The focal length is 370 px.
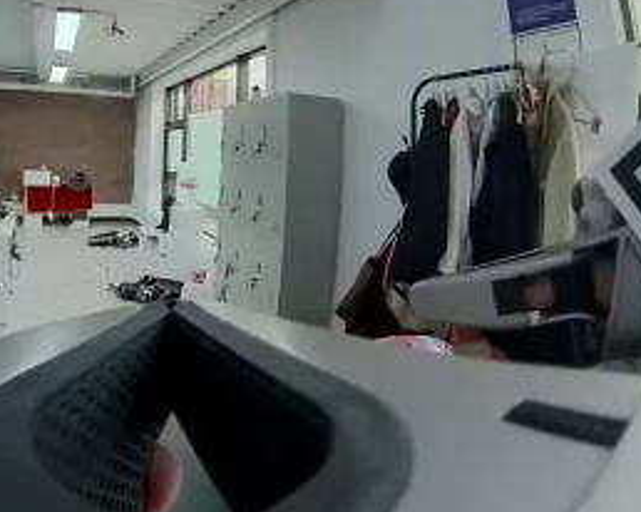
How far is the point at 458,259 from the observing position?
1.44 m

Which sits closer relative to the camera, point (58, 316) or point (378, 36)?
point (378, 36)

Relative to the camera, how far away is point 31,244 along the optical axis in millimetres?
4026

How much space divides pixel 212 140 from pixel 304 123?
2.66 metres

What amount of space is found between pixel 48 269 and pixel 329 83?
3438 mm

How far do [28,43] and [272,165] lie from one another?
12.549ft

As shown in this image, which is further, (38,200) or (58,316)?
(38,200)

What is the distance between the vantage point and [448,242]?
1450 millimetres

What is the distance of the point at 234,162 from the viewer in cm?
258.7

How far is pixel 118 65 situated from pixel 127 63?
18.4 cm

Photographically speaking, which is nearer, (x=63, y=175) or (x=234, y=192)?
(x=234, y=192)

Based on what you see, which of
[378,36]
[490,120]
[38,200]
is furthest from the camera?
[38,200]

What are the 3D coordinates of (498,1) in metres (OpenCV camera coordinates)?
(0.906, -1.043, 1.527)

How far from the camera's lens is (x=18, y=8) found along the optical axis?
7.181 feet

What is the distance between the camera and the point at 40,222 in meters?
4.81

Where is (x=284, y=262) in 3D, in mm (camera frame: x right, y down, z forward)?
(-205, 39, 2315)

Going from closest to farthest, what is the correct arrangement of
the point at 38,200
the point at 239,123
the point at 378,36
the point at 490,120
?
1. the point at 490,120
2. the point at 378,36
3. the point at 239,123
4. the point at 38,200

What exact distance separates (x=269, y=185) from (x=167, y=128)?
11.455ft

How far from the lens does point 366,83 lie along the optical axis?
2197 mm

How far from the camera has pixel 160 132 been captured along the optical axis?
4894 millimetres

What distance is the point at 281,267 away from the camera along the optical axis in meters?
2.31

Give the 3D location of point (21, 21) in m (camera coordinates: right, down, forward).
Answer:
(-2.973, -2.297, 2.475)

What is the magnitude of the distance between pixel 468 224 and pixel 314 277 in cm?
122.8
